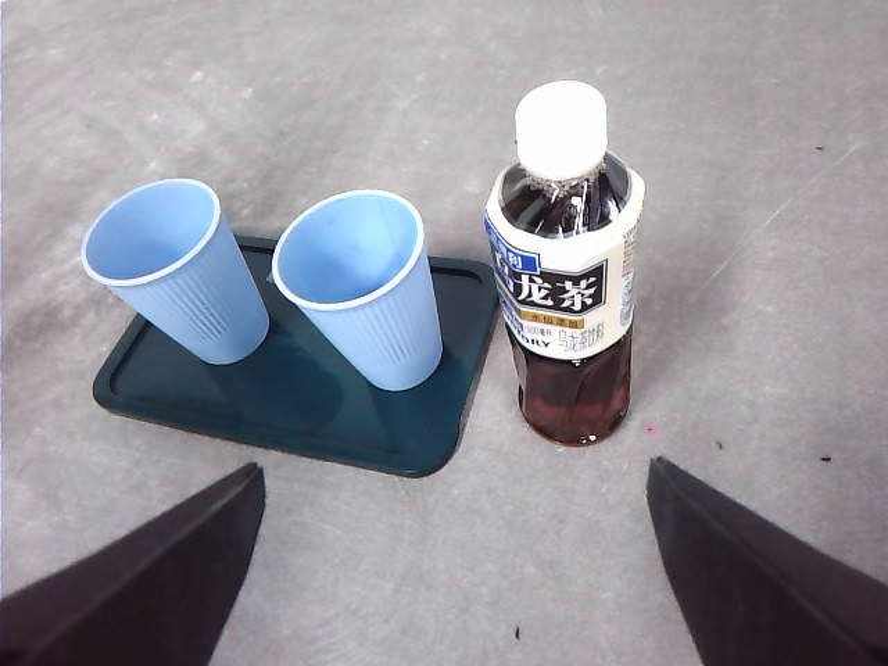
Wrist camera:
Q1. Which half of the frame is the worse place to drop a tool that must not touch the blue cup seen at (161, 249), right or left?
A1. left

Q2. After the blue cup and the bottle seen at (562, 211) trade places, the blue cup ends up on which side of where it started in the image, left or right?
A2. right

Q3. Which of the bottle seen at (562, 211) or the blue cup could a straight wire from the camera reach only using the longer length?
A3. the blue cup

